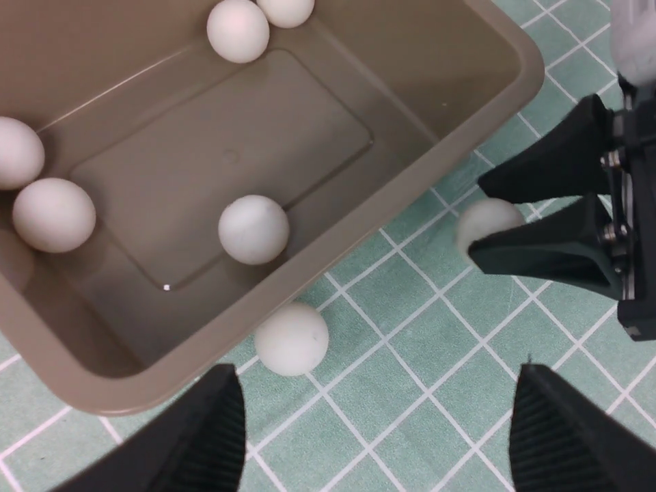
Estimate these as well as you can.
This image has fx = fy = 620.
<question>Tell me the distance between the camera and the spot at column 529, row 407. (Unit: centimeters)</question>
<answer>about 10.4 cm</answer>
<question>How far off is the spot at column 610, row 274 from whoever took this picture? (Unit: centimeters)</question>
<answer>about 25.9 cm</answer>
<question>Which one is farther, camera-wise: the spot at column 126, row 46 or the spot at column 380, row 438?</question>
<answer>the spot at column 126, row 46</answer>
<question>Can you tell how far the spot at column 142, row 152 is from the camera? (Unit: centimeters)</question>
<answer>about 38.5 cm</answer>
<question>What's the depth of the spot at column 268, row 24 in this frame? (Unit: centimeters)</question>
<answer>about 44.2 cm</answer>
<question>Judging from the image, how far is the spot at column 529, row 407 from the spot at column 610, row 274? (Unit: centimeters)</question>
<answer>about 17.8 cm</answer>
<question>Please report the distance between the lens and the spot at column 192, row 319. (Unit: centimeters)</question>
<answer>about 34.5 cm</answer>
